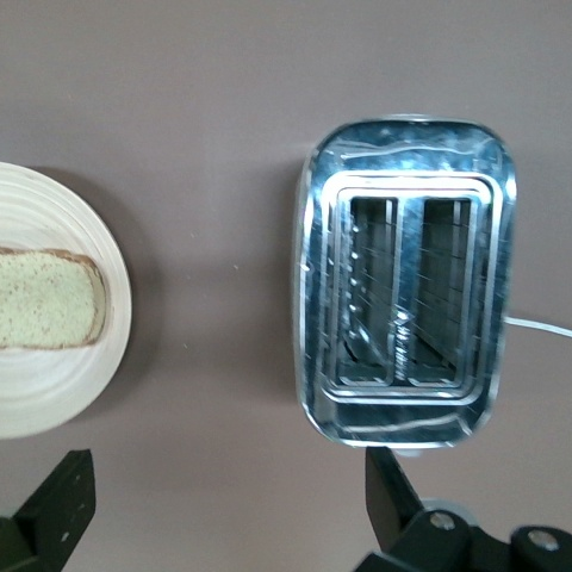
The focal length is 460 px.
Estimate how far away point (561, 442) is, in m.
0.54
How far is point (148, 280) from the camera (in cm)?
52.8
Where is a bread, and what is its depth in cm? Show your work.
Pixel: (38, 298)
Edges: (38, 250), (38, 348)
Span in the image = 348 - 250 = 98 px
Actual span ≈ 11.0 cm
Distance = focal length * actual span / span in the image = 460 * 11.0 / 98 = 51.6 cm
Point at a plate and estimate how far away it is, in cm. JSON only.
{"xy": [7, 393], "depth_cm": 53.1}
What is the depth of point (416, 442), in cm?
35.2
